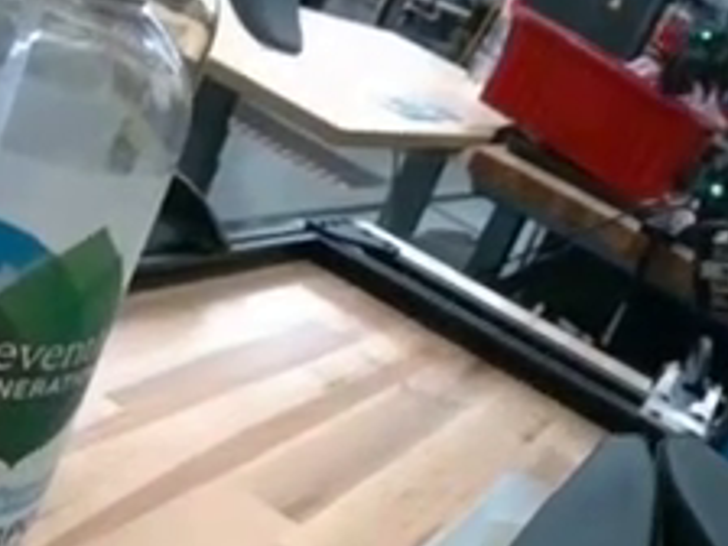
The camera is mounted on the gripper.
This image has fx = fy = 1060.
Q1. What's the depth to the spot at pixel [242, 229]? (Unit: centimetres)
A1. 78.6 cm

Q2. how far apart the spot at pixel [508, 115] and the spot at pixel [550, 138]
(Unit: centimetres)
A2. 10.2 cm

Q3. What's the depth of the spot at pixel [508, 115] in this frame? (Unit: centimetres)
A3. 215.6 cm

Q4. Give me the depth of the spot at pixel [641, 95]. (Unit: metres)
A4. 2.040 m

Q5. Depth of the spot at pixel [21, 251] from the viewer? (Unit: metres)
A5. 0.249 m

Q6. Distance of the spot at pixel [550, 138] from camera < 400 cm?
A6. yes

